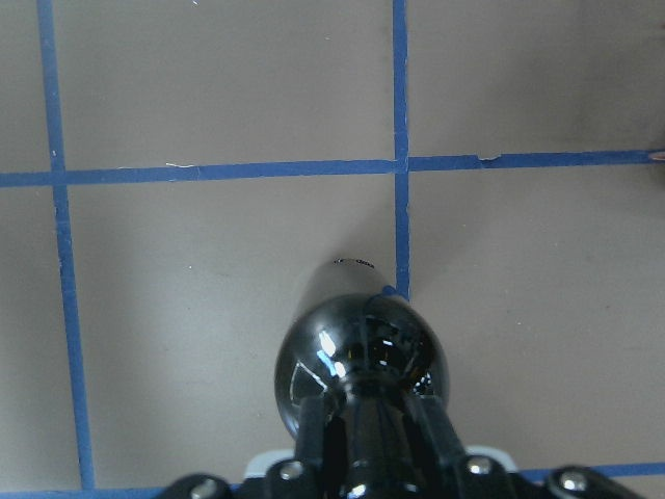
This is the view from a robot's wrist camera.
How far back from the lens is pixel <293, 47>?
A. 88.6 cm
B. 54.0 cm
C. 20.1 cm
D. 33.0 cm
D.
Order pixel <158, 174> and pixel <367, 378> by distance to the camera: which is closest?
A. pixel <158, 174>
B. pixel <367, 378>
B.
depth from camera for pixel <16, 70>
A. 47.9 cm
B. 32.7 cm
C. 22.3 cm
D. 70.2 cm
B.
